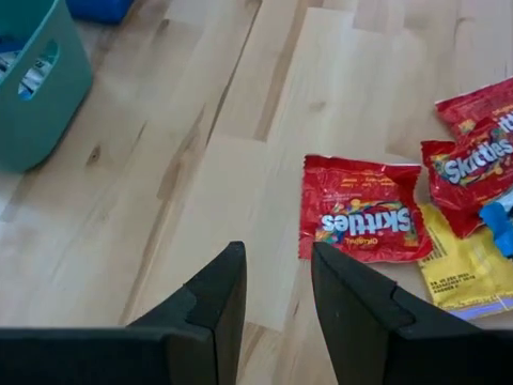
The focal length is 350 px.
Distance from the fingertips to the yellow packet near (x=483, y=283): 16 cm.
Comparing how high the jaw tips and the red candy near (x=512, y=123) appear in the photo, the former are lower.
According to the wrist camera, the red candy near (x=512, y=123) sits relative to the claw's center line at 2 cm up.
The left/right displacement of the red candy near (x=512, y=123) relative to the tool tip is 18 cm right.
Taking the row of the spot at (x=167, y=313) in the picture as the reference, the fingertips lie above it.
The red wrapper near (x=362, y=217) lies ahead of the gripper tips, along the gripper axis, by 11 cm.
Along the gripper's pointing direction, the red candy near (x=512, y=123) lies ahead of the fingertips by 16 cm.
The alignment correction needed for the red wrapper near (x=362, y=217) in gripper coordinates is 6 cm right and 3 cm down.
